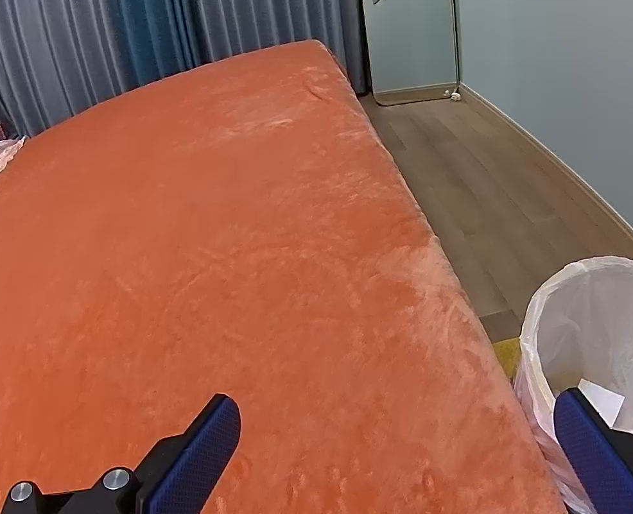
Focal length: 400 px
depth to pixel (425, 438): 0.273 meters
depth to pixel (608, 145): 0.960 meters
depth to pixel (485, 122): 1.681 meters
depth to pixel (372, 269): 0.422 meters
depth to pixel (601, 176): 1.033 meters
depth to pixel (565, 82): 1.089 meters
